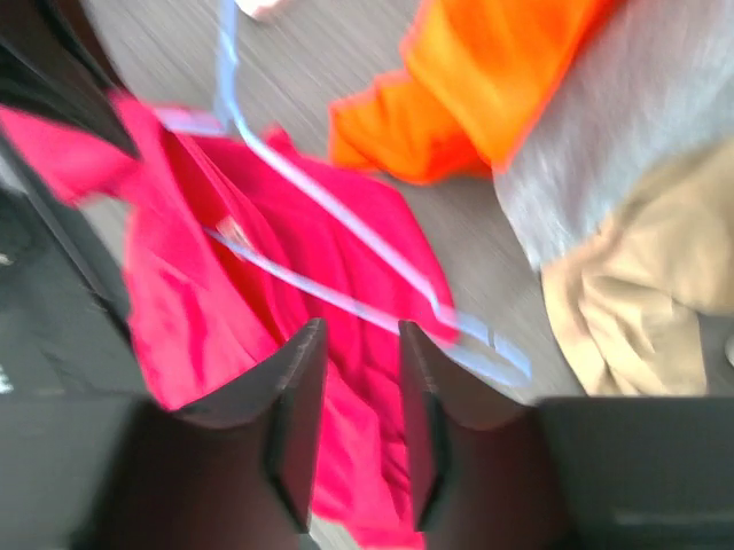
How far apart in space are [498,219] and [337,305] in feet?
0.56

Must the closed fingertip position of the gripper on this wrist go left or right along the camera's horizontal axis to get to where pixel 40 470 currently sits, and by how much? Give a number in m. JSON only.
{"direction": "left", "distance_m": 0.020}

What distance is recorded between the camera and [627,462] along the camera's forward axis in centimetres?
3.2

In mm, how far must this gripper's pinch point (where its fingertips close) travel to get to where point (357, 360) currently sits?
207

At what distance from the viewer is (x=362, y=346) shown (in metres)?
0.36

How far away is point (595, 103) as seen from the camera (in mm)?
182

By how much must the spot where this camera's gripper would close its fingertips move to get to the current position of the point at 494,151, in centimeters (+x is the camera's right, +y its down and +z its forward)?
(5.0, -6.4, 1.8)

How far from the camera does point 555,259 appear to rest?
23.7 centimetres

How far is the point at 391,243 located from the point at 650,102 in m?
0.24

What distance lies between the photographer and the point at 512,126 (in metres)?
0.16

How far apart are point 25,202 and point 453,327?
0.43m

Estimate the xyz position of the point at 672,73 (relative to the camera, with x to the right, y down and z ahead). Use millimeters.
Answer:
(101, -67, 148)

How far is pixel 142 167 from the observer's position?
26.9cm

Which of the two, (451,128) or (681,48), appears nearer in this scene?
(681,48)

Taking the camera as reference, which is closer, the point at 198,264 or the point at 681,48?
the point at 681,48

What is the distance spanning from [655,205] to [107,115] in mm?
387

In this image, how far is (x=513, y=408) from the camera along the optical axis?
77 millimetres

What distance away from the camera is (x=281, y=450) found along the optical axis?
79mm

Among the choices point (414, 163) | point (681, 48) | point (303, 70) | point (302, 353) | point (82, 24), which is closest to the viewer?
point (302, 353)

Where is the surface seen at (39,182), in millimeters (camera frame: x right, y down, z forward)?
(-333, -93, 450)

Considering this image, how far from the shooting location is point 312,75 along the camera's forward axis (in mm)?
458

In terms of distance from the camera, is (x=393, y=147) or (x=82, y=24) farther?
(x=393, y=147)

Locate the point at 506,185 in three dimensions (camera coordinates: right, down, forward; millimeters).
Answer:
(77, -50, 252)

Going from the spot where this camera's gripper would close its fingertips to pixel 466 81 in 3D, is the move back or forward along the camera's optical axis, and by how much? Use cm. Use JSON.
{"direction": "forward", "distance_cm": 3.1}

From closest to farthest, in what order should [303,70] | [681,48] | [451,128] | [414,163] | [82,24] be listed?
[681,48], [82,24], [451,128], [414,163], [303,70]

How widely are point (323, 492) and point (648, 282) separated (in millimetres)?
282

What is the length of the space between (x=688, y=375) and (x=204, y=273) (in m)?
0.40
